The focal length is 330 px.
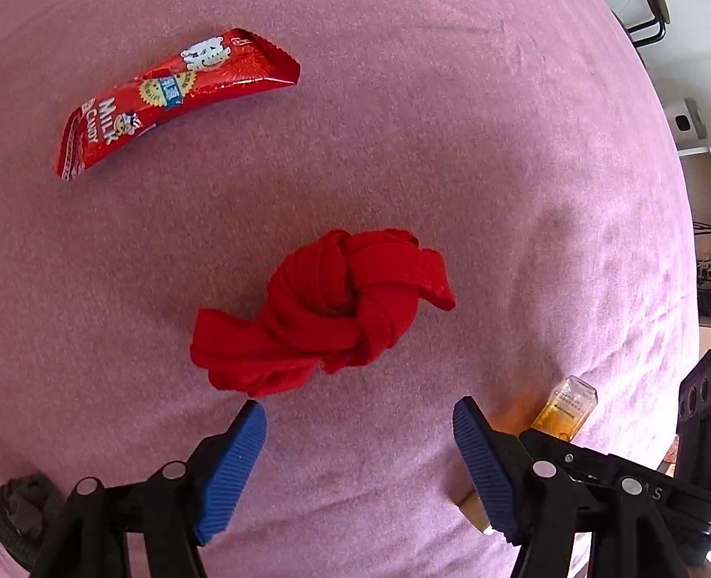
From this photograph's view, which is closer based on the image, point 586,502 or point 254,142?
point 586,502

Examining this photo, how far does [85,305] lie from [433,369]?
17.5cm

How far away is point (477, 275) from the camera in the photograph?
17.4cm

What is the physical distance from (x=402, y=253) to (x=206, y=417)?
11.1cm

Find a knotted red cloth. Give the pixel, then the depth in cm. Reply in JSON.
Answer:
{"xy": [326, 311], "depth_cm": 10.9}

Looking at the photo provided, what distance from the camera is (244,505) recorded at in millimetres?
135

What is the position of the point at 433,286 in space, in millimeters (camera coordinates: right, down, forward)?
(28, -1, 116)

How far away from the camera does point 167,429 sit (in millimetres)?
125

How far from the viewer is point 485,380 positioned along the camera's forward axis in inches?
7.00

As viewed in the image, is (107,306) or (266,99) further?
(266,99)

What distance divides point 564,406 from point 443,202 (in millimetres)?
154

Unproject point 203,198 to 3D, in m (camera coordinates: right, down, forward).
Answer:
(-0.065, -0.041, 0.130)

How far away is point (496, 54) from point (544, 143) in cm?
7.6

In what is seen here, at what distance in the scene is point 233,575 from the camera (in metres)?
0.130

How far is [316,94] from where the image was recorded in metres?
0.144

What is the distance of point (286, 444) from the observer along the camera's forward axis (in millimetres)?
143

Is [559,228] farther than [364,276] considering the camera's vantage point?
Yes

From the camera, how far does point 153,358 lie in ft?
0.405
